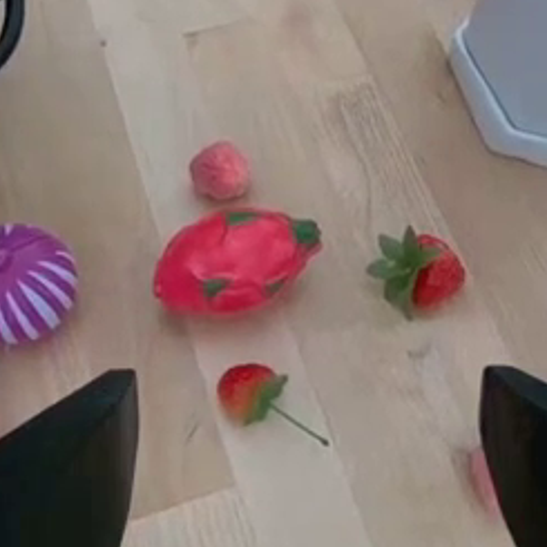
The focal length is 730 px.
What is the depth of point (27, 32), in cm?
41.2
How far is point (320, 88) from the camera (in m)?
0.401
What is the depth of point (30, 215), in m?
0.363
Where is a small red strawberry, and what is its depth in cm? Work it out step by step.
Location: (420, 271)
Endpoints: (380, 236), (444, 300)
Size in the image = sqrt((444 - 380)^2 + (300 - 236)^2) = 91 px
Actual size: about 4.2 cm
Depth = focal length * actual size / size in the image = 730 * 4.2 / 91 = 33.7 cm
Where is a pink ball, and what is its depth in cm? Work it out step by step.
Location: (217, 166)
Endpoints: (190, 170), (248, 170)
Size in the image = 248 - 190 = 58 px
Actual size: about 2.9 cm
Depth = focal length * actual size / size in the image = 730 * 2.9 / 58 = 36.5 cm
